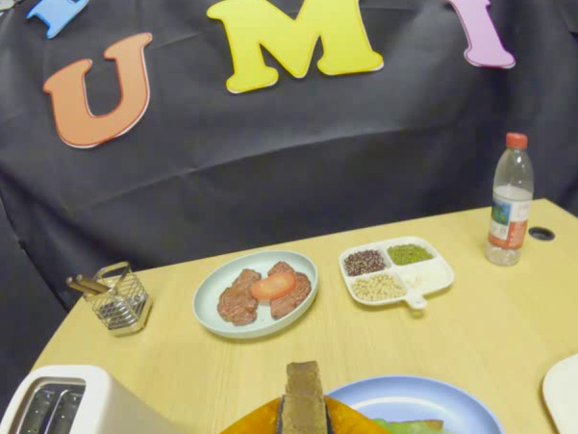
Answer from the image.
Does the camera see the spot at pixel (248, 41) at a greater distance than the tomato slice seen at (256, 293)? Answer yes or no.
yes

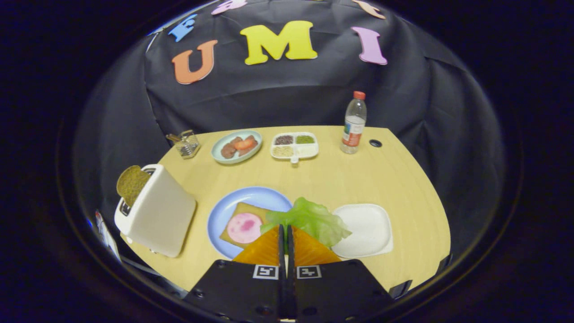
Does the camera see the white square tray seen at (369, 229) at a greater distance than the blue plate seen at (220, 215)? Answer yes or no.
no

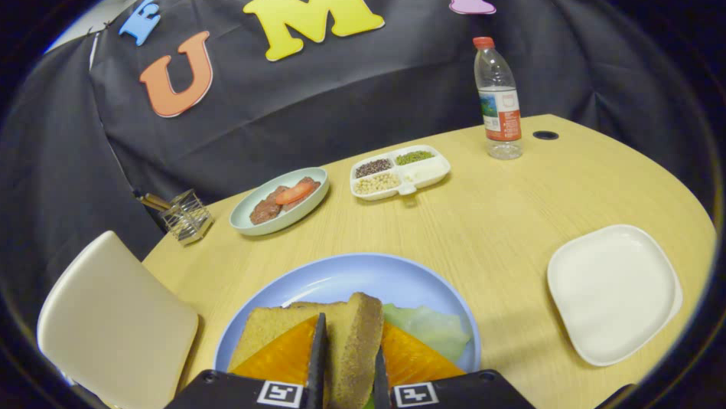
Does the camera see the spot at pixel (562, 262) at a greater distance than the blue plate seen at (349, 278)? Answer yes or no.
no

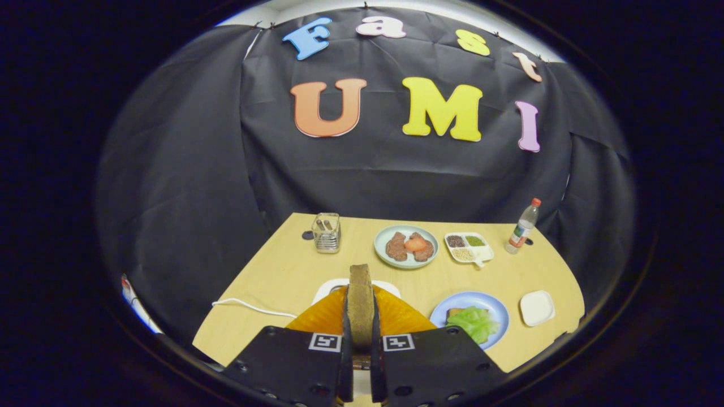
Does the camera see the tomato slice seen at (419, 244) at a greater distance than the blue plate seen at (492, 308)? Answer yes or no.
yes

